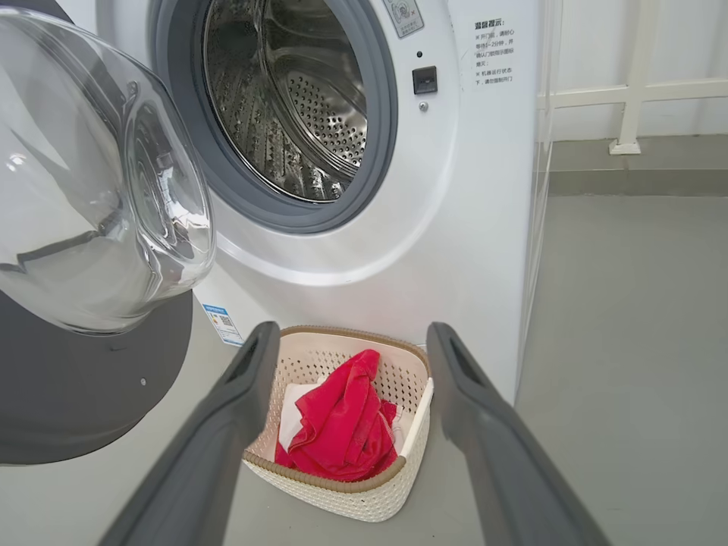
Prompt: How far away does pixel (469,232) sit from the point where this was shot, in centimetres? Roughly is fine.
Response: 44 cm.

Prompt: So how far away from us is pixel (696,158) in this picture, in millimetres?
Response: 1061 mm.

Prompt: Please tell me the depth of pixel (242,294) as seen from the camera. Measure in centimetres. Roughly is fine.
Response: 69 cm.

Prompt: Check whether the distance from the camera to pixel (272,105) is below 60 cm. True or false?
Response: False.

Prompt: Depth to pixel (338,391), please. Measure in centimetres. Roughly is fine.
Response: 55 cm.

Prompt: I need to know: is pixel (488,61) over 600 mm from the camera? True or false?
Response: False.

